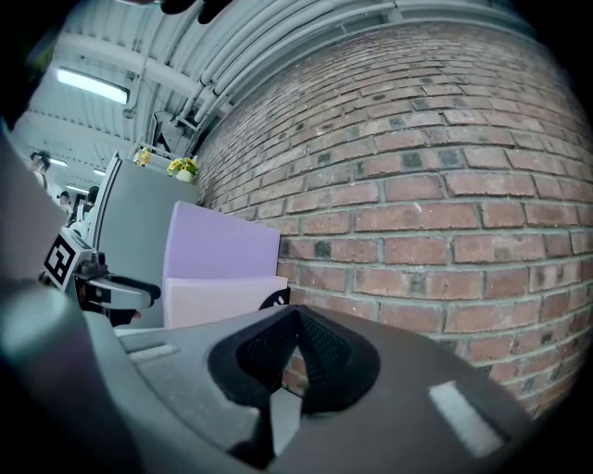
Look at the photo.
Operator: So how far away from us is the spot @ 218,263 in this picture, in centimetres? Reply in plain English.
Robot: Somewhere near 24.6 centimetres.
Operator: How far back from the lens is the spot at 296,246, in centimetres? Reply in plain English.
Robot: That's 34.3 centimetres.
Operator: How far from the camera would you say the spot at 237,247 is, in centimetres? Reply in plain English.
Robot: Roughly 27.9 centimetres from the viewpoint.
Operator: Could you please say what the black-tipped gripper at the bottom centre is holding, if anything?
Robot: The gripper does not appear to be holding anything.
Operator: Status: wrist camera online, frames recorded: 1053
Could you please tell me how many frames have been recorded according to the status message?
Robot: 1053 frames
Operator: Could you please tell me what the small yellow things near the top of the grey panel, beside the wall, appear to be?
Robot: Yellow flowers
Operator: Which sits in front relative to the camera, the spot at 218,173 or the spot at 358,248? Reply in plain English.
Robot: The closer one is the spot at 358,248.
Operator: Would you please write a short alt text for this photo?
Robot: Fisheye view from a gripper camera showing a red brick wall, a lilac panel and white ceiling pipes.
